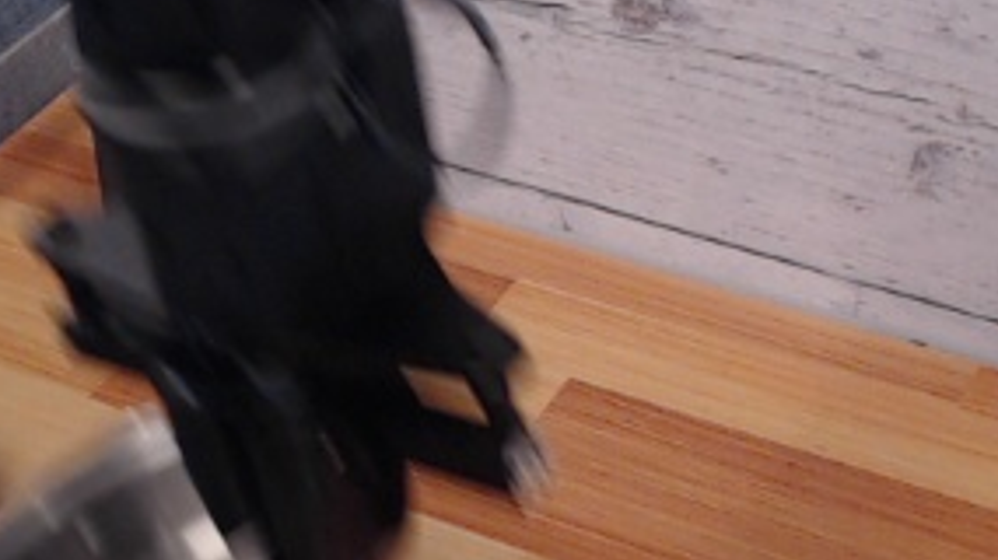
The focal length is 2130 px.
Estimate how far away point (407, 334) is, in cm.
34.1
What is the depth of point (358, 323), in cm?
34.5
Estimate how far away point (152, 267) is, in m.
0.352
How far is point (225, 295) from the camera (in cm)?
34.6
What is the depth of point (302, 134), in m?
0.332
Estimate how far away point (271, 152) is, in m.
0.327
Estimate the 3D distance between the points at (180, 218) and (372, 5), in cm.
4.6
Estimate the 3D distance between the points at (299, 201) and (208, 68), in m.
0.030
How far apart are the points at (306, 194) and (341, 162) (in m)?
0.010
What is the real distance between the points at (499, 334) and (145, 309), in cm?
8.0
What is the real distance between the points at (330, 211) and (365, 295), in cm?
1.5
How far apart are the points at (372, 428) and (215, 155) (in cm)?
5.7
